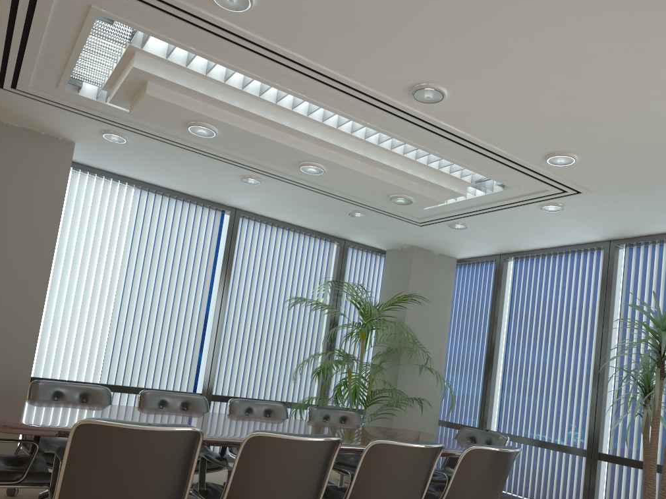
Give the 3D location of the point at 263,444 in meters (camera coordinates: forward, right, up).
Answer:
(3.11, -0.38, -1.07)

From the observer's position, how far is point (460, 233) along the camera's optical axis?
688cm

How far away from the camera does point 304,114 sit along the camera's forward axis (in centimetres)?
434

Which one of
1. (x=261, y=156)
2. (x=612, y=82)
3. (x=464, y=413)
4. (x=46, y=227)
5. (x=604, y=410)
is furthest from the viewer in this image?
(x=464, y=413)

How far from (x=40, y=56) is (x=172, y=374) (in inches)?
148

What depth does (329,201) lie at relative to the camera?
20.8ft

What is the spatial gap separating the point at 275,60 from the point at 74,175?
360 cm

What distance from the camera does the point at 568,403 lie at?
6.34 meters

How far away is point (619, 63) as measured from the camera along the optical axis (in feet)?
10.5

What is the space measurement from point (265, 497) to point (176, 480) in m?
0.52

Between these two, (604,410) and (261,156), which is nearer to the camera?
(261,156)

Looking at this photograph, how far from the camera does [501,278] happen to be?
7467mm

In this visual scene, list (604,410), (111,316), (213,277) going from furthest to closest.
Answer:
(213,277) > (111,316) > (604,410)

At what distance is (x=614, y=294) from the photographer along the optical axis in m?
6.17

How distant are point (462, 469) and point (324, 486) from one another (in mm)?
1135

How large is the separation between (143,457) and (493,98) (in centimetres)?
291

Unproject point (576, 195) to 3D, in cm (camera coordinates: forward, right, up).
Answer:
(511, 211, 47)

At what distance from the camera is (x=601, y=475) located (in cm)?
579

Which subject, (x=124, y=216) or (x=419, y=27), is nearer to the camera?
(x=419, y=27)

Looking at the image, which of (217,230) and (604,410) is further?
(217,230)

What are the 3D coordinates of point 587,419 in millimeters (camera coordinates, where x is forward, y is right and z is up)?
(6095, 2746, -1828)

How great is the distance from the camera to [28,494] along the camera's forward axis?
4.28 meters

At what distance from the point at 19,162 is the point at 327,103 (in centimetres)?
305
